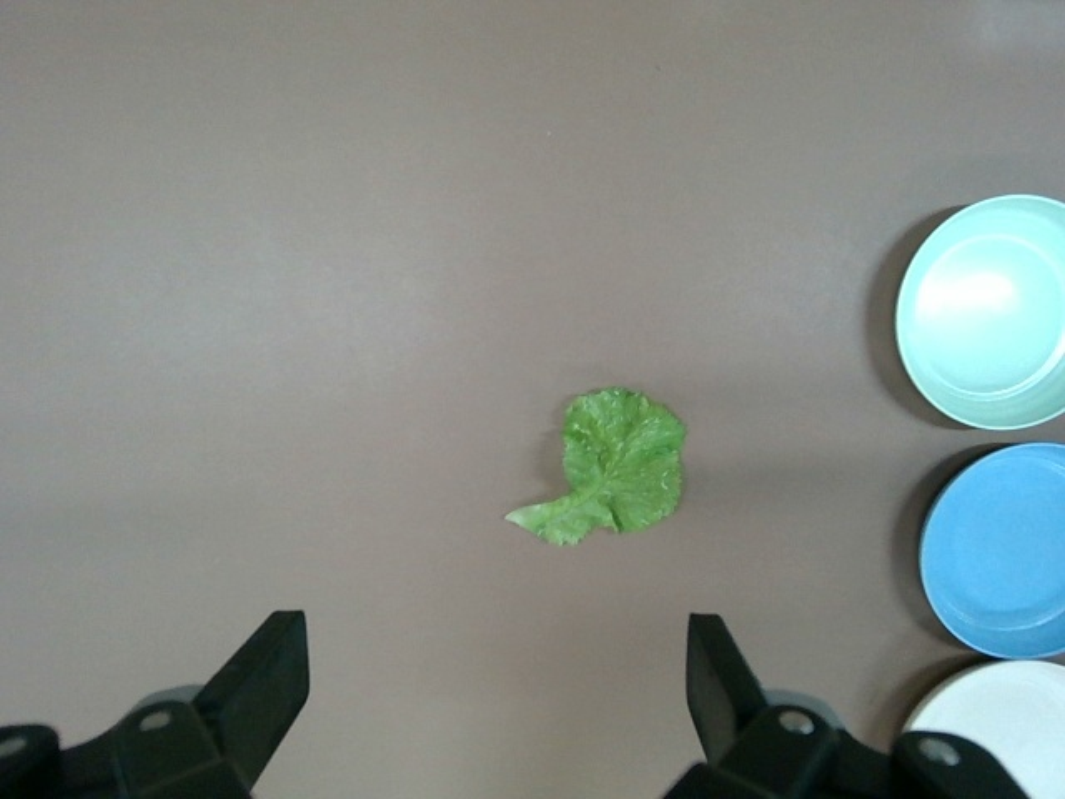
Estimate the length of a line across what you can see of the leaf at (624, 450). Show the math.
Physical span ~ 14.5 cm
Edges: (573, 543), (653, 401)
Apparent span = sqrt((653 - 573)**2 + (543 - 401)**2) = 163 px
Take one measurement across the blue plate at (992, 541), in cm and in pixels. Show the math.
Physical span ~ 18.6 cm
Edges: (992, 453), (992, 655)
Apparent span = 655 - 453 = 202 px
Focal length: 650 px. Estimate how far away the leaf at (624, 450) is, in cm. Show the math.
Distance = focal length * physical span / apparent span = 650 * 14.5 / 163 = 57.8 cm
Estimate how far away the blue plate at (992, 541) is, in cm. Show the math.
Distance = focal length * physical span / apparent span = 650 * 18.6 / 202 = 59.9 cm
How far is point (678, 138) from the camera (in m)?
0.547
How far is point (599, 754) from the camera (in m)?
0.602
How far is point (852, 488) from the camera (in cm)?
58.2
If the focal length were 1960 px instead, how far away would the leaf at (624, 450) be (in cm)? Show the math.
Distance = focal length * physical span / apparent span = 1960 * 14.5 / 163 = 174.4 cm
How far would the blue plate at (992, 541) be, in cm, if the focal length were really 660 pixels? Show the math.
Distance = focal length * physical span / apparent span = 660 * 18.6 / 202 = 60.8 cm
